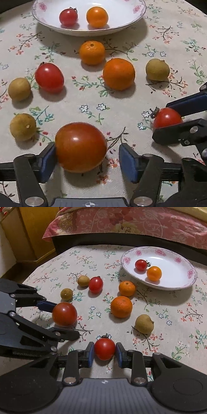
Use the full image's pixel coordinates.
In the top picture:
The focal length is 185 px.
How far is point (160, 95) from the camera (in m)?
0.203
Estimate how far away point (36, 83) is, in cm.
21.6
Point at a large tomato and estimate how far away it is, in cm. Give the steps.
Position in the image: (81, 147)
Edges: (56, 150), (107, 144)
Size in pixels = √((107 - 56)² + (150 - 144)²) = 51 px
True size ≈ 3.9 cm
Distance from the camera = focal length × true size / size in pixels = 185 × 3.9 / 51 = 14.1 cm
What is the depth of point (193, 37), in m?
0.265
